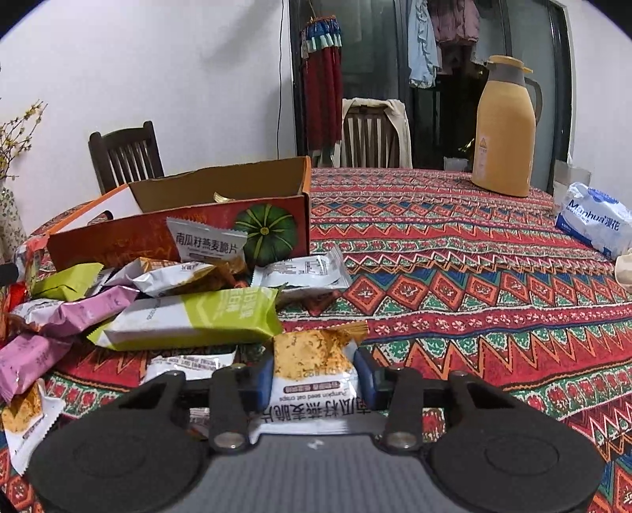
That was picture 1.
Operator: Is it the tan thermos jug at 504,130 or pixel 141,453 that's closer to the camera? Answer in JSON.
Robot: {"result": "pixel 141,453"}
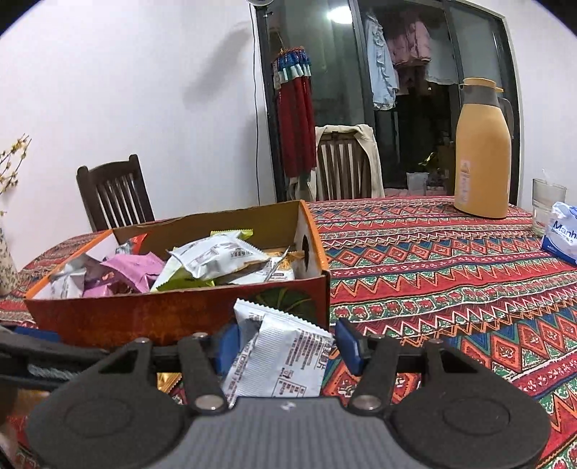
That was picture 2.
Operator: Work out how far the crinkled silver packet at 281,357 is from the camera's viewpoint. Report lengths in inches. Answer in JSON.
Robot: {"result_in": 4.6}
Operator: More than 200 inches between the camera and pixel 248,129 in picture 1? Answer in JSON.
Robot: {"result": false}
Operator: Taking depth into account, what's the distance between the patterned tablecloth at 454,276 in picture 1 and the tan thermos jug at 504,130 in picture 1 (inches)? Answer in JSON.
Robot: {"result_in": 17.0}
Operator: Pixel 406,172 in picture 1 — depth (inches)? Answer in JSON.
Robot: {"result_in": 25.0}
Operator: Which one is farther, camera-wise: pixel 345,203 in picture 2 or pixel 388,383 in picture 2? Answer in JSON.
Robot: {"result": "pixel 345,203 in picture 2"}
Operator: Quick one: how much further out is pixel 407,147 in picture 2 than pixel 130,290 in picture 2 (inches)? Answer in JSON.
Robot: {"result_in": 112.3}
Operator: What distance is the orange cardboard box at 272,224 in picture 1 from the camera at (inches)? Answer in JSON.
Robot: {"result_in": 9.6}
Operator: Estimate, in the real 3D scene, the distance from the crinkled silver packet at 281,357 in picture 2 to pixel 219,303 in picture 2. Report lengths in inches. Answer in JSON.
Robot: {"result_in": 3.1}
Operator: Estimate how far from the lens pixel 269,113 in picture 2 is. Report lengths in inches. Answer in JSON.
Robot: {"result_in": 59.7}
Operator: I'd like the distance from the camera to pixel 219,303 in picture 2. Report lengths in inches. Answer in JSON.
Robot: {"result_in": 7.1}
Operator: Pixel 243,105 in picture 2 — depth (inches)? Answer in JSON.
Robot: {"result_in": 64.8}
